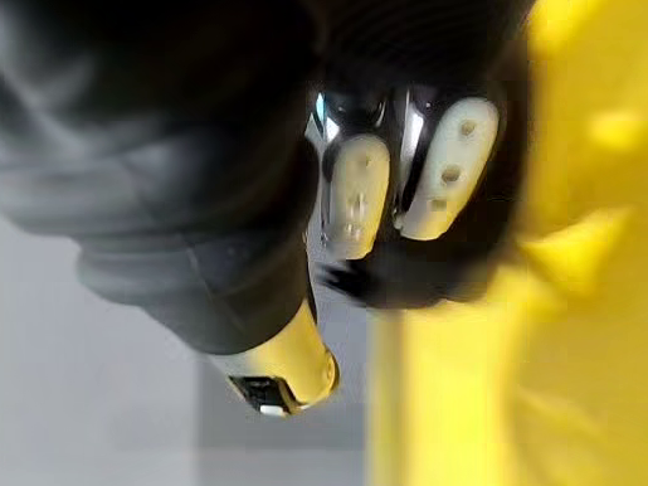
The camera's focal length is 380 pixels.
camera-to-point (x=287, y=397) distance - 11.2 centimeters
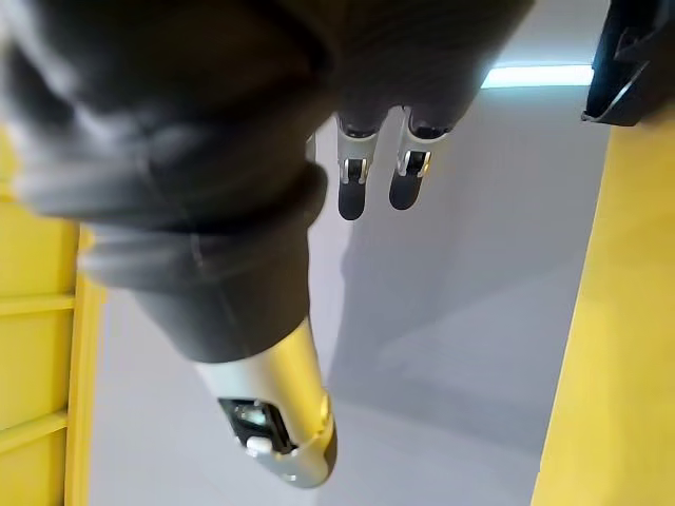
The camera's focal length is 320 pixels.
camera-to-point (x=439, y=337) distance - 59.5 centimeters
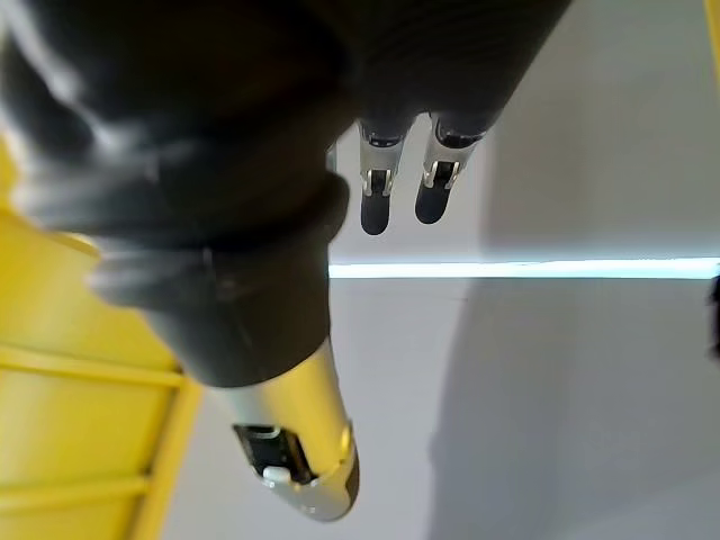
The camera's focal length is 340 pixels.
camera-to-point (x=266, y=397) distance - 6.3 centimeters
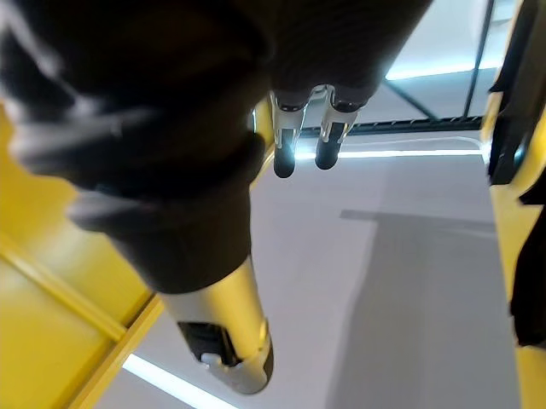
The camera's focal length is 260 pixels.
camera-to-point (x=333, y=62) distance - 6.3 centimeters
